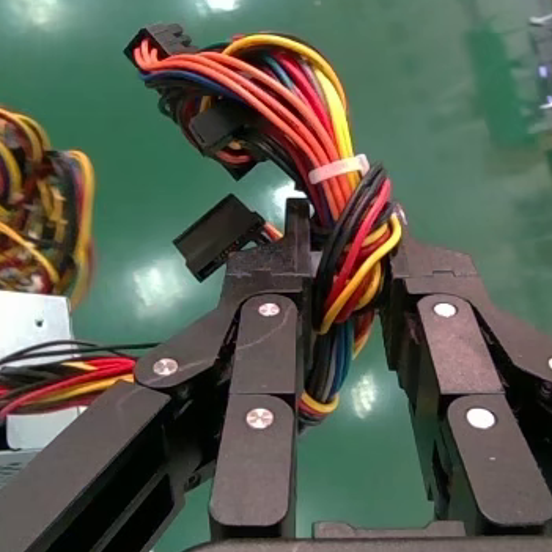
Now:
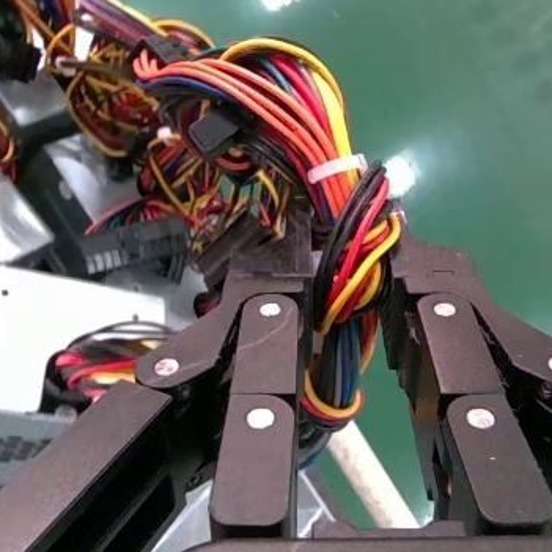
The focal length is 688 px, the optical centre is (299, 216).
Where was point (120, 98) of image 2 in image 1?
out of view
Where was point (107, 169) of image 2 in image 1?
out of view
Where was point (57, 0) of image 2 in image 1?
out of view
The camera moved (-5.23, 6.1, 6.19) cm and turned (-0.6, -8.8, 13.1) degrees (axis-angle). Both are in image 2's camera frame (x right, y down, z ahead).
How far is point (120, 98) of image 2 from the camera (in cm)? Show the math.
Match in image 1: out of view, so can't triangulate
Estimated depth ≈ 36.0 cm
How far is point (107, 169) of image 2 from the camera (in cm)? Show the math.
Match in image 1: out of view, so can't triangulate
Estimated depth ≈ 36.2 cm
